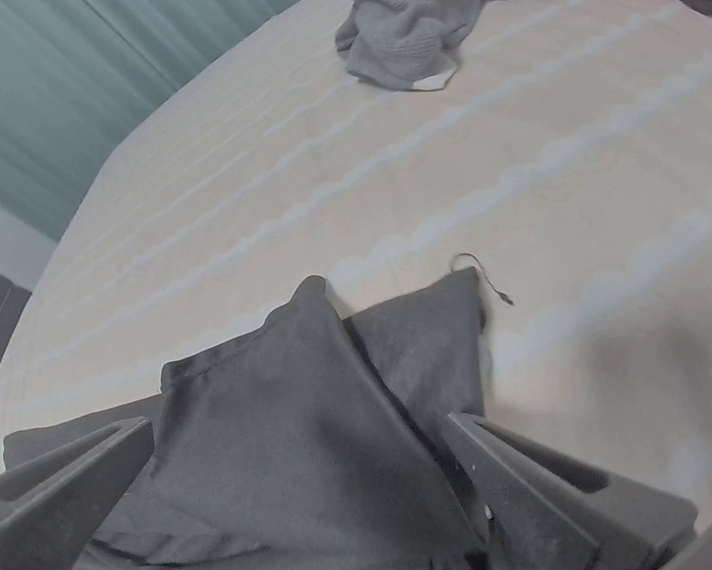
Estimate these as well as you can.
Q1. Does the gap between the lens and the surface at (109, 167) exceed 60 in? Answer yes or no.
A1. no

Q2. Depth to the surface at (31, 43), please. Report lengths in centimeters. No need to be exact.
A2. 74 cm

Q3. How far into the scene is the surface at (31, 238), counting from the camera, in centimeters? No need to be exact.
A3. 162 cm

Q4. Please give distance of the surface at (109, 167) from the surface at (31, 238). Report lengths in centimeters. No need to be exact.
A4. 175 cm

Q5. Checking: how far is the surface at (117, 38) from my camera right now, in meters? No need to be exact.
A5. 0.90 m

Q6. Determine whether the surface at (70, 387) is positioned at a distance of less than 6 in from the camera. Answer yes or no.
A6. no

